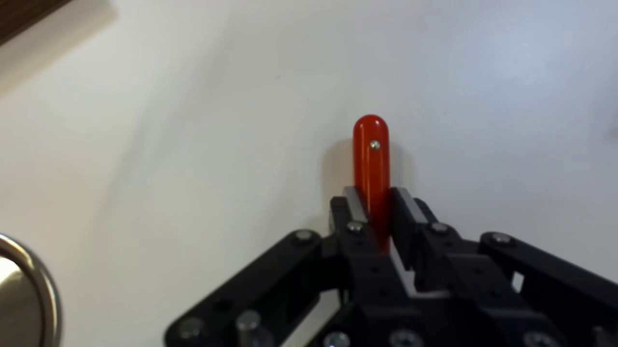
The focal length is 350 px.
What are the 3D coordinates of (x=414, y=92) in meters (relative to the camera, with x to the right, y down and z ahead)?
(0.058, -0.045, 0.193)

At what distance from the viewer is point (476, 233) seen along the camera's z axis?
17.8 cm

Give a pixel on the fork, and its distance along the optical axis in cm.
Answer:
(372, 169), 16.4 cm

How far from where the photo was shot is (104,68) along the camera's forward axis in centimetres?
19.8

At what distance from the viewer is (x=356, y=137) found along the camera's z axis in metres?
0.169

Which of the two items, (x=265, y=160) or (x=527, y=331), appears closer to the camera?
(x=527, y=331)

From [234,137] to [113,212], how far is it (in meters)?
0.073

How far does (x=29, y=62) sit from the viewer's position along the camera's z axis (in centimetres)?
19.9

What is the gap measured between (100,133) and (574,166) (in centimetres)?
25.1

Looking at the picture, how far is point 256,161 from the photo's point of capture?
18.7cm

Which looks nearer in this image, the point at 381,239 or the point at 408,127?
the point at 381,239

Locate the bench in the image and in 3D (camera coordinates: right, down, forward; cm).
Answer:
(270, 111), at (-2.1, -3.4, 19.2)

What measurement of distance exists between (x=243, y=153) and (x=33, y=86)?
124 mm

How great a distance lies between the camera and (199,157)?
187 mm

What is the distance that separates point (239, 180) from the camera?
0.185 meters

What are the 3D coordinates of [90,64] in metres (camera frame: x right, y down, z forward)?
(-0.122, -0.061, 0.198)

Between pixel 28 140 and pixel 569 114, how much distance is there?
29.1 cm

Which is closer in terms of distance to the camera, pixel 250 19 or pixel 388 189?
pixel 388 189

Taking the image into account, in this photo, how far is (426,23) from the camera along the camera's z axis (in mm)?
202
